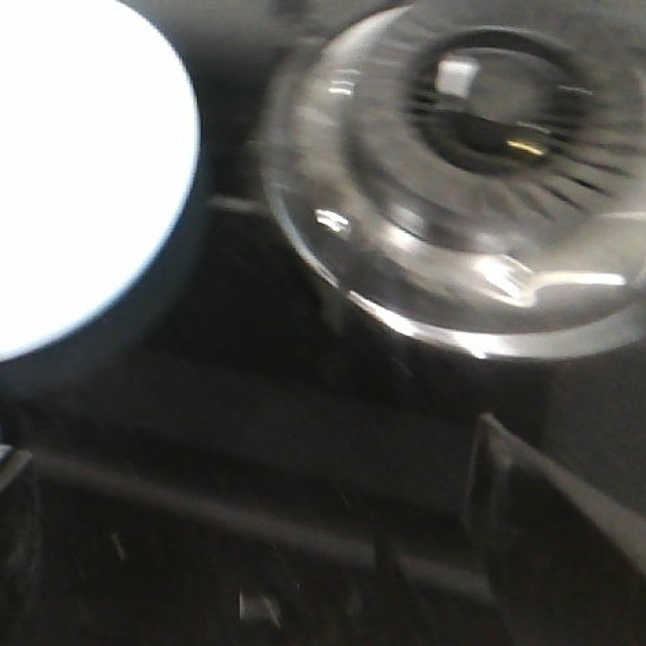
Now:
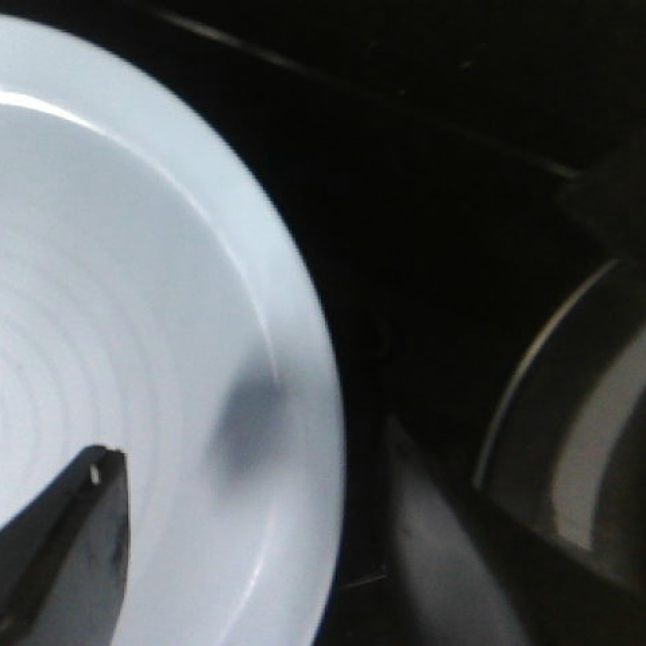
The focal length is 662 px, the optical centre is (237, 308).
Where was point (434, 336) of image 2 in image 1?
[251, 110]
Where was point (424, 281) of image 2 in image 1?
[242, 90]
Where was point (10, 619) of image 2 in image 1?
on the gripper
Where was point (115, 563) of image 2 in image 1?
on the gripper
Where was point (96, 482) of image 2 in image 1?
on the gripper
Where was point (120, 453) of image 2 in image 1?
on the gripper
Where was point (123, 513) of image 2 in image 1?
on the gripper
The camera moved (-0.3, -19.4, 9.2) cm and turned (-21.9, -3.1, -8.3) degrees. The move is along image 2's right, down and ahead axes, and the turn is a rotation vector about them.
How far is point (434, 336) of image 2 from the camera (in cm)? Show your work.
In image 1: (251, 110)
Lens distortion: small
Corrected for the turn = (251, 110) rotated by (21.9, 3.1, 8.3) degrees = (351, -212)
Shift in y = -212 - 336 = -548 px
Pixels from centre = -212 - 308 = -520 px
Depth = (focal length * move down - pixels from centre * move ahead) / shift = (662 * (-19.4) - (-520) * 9.2) / (-548) = (-12842.8 - (-4784)) / (-548) = -8058.8 / (-548) = 14.7 cm
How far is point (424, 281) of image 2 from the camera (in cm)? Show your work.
In image 1: (242, 90)
Lens distortion: small
Corrected for the turn = (242, 90) rotated by (21.9, 3.1, 8.3) degrees = (344, -243)
Shift in y = -243 - 281 = -524 px
Pixels from centre = -243 - 308 = -551 px
Depth = (focal length * move down - pixels from centre * move ahead) / shift = (662 * (-19.4) - (-551) * 9.2) / (-524) = (-12842.8 - (-5069.2)) / (-524) = -7773.6 / (-524) = 14.8 cm
